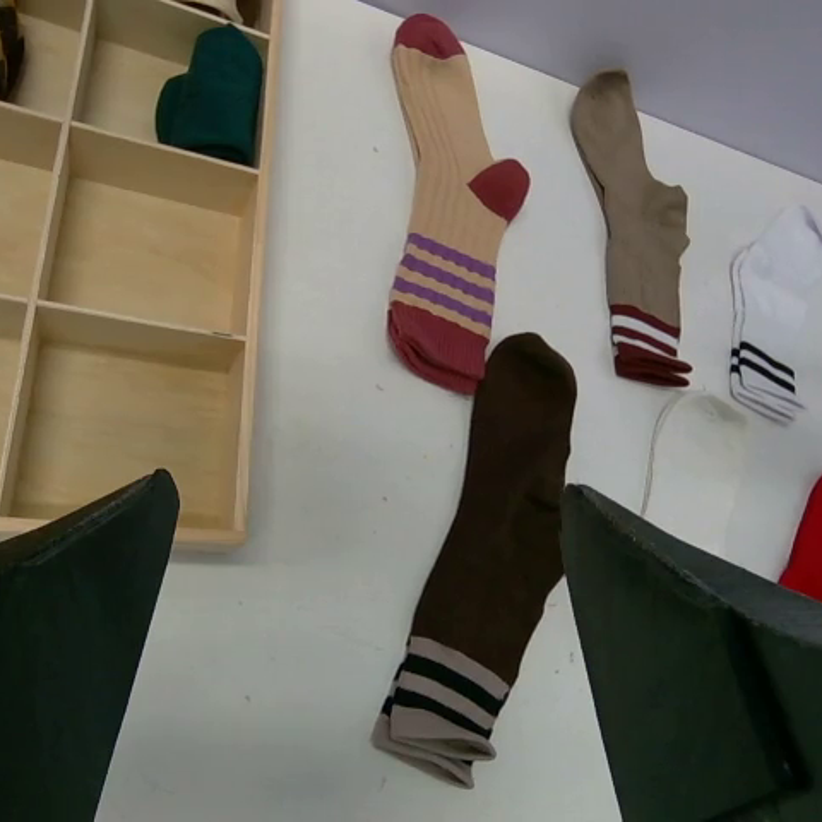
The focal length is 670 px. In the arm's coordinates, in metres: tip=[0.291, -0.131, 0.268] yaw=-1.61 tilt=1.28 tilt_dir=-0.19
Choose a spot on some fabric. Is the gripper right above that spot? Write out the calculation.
Fabric: at (470, 196)
Going straight down, the gripper lands at: (179, 596)
Gap right in the image ≈ 0.179 m
Gap up in the image ≈ 0.311 m
Image right, in the arm's axes = (cos(yaw), sin(yaw)) = (cos(-1.61), sin(-1.61)) = (-0.039, -0.999)
Image up, in the arm's axes = (-sin(yaw), cos(yaw)) = (0.999, -0.039)
Move = gap right × image right + gap up × image up = 0.179 × (-0.039, -0.999) + 0.311 × (0.999, -0.039) = (0.304, -0.191) m
Goal = tip + move = (0.291, -0.131) + (0.304, -0.191) = (0.595, -0.322) m
Length of the move = √(0.304² + (-0.191)²) = 0.359 m
Lined up (within 0.02 m)? 0.359 ≥ 0.02, so no
